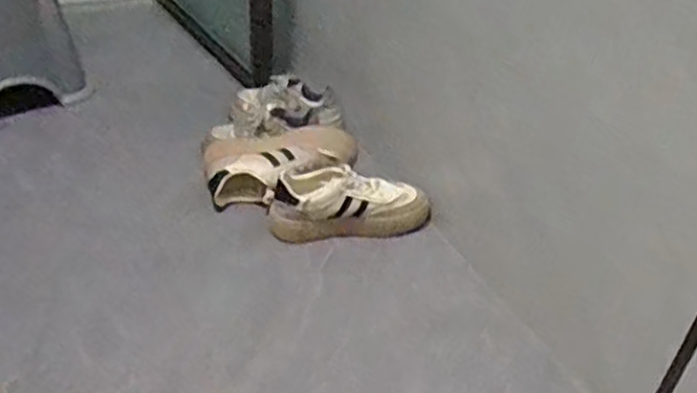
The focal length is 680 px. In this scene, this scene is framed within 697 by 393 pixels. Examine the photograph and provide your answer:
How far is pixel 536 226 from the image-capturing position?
35.76 inches

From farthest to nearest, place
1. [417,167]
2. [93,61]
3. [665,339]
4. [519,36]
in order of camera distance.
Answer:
1. [93,61]
2. [417,167]
3. [519,36]
4. [665,339]

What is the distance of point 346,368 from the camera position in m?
0.852

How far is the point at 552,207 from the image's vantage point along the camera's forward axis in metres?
0.874

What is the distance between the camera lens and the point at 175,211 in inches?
42.49

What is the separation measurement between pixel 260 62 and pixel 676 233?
0.850 m

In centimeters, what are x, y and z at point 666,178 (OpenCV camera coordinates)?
(33.8, -1.9, 71.2)

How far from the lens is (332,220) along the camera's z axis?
1.023 metres

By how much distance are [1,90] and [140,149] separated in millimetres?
320

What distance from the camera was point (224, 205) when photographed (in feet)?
3.501

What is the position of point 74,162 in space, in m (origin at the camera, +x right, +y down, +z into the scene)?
(-0.557, -0.070, 1.416)

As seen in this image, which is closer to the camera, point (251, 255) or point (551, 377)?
point (551, 377)

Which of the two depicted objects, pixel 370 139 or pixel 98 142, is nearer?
pixel 370 139

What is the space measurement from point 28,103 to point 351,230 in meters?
0.690

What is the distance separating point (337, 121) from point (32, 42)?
56.7 cm

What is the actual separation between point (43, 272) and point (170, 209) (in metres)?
0.213

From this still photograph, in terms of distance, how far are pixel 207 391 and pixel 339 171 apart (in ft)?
1.273

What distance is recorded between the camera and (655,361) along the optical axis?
0.757 metres

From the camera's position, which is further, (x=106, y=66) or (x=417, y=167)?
(x=106, y=66)

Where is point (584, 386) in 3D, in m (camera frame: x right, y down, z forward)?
(0.285, 0.229, 0.811)

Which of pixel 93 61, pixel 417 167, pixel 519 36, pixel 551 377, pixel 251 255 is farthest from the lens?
pixel 93 61

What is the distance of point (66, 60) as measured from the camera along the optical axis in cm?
131.7

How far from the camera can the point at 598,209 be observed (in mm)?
799
